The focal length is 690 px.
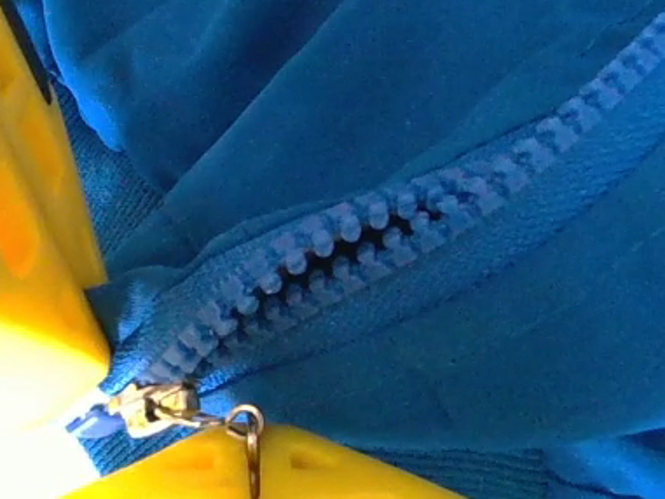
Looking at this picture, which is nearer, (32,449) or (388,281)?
(388,281)

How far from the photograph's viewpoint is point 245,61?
136mm

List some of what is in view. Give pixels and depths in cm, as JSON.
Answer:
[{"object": "slider", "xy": [152, 407], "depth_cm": 9.3}]

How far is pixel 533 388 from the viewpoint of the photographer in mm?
108

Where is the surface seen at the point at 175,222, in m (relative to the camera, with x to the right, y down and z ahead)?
(-0.027, -0.005, 0.117)

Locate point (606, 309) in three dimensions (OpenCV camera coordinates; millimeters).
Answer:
(40, 9, 107)

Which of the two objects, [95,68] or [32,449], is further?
[32,449]

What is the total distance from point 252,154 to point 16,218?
0.057 m

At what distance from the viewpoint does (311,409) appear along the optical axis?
106 millimetres

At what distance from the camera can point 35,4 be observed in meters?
0.152

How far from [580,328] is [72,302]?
0.240 ft

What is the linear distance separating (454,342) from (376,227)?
24 mm

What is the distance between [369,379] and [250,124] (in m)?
0.048

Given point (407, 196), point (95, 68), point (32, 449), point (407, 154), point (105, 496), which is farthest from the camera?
point (32, 449)

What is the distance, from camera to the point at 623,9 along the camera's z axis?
0.419 ft

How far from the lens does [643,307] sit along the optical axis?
0.107 metres

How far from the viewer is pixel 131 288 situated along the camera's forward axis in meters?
0.088

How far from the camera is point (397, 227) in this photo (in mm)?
99
